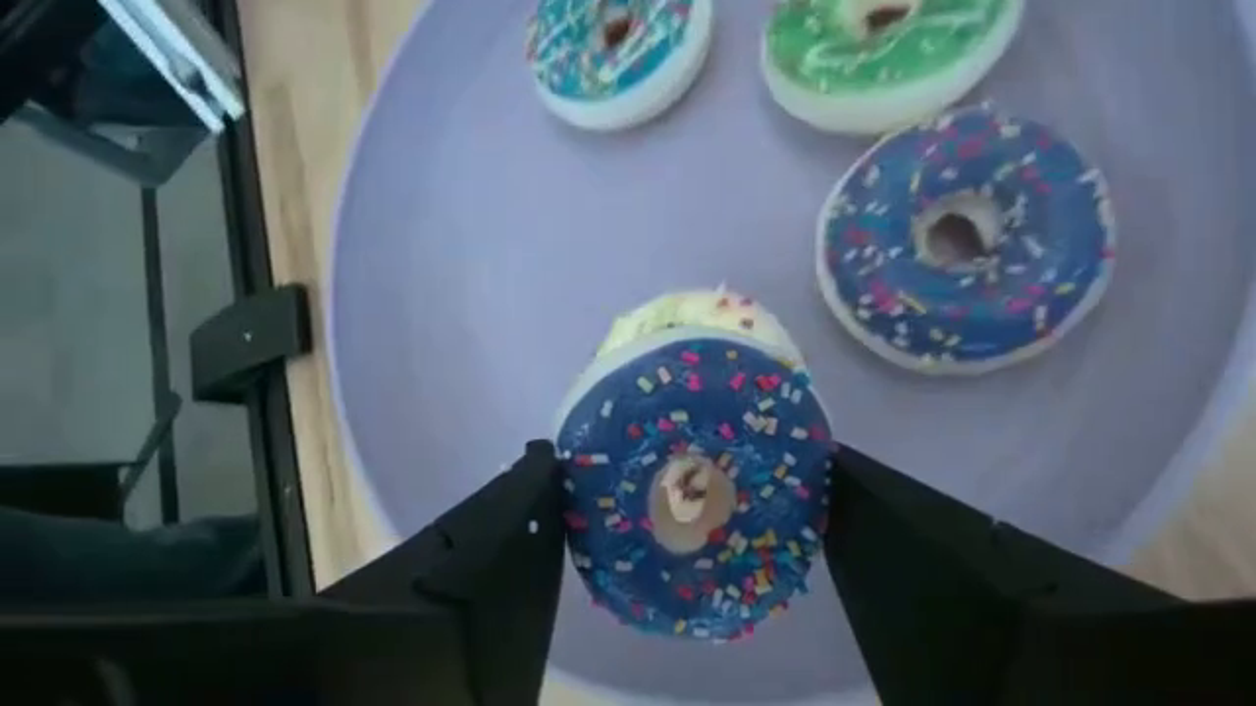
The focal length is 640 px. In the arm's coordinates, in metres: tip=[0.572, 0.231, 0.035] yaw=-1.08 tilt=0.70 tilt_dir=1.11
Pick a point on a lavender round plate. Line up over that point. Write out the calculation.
Lavender round plate: pixel (524, 224)
Going straight down, the gripper lands at: (691, 466)
Error right in the picture ≈ -0.056 m
Error up in the picture ≈ 0.064 m
Picture right, in the arm's axes = (cos(yaw), sin(yaw)) = (cos(-1.08), sin(-1.08)) = (0.471, -0.882)
Picture up, in the arm's axes = (-sin(yaw), cos(yaw)) = (0.882, 0.471)
Move = error right · picture right + error up · picture up = -0.056 · (0.471, -0.882) + 0.064 · (0.882, 0.471) = (0.030, 0.080) m
Goal = tip + move = (0.572, 0.231) + (0.030, 0.080) = (0.602, 0.311) m
Length of the move = √(0.030² + 0.080²) = 0.085 m
Already lined up (within 0.02 m)? 0.085 ≥ 0.02, so no
